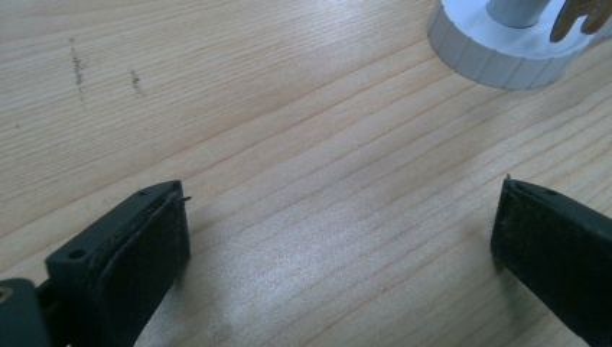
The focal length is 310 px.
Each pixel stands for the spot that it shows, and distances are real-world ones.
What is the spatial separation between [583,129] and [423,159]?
6.1 cm

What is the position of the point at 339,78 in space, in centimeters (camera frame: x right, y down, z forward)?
(1.3, -3.8, 12.4)

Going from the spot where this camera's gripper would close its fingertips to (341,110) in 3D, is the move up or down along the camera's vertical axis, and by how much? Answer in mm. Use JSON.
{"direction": "up", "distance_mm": 31}

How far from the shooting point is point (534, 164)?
0.106 m

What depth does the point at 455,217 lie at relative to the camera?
0.323 feet

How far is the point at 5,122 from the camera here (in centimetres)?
11.6

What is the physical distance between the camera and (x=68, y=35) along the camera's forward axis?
0.448ft

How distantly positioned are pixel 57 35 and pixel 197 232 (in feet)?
0.381

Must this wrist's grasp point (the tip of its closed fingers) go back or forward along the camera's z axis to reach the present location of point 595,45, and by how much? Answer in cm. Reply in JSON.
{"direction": "forward", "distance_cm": 1.8}

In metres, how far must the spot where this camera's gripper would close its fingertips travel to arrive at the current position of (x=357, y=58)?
0.058

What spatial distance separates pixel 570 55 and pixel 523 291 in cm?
8.6

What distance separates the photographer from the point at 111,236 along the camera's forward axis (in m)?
0.059

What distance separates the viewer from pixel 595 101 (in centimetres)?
11.8

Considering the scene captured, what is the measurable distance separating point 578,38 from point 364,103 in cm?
8.0

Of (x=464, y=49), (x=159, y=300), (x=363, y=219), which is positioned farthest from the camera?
(x=464, y=49)

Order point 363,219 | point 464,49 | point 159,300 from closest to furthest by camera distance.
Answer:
point 159,300 < point 363,219 < point 464,49

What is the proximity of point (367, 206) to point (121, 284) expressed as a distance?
0.069m

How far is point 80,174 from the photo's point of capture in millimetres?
106

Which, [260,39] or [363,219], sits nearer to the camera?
[363,219]

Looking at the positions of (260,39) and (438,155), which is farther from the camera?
(260,39)

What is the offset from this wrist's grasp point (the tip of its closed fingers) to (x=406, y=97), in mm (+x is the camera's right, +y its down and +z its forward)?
(29, -37, 6)

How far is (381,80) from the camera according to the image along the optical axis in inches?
4.88

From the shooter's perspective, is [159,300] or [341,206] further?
[341,206]

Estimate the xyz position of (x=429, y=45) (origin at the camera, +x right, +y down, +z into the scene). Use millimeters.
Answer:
(52, -54, 132)

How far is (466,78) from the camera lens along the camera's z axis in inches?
4.87

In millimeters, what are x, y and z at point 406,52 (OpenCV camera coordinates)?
(42, -50, 130)
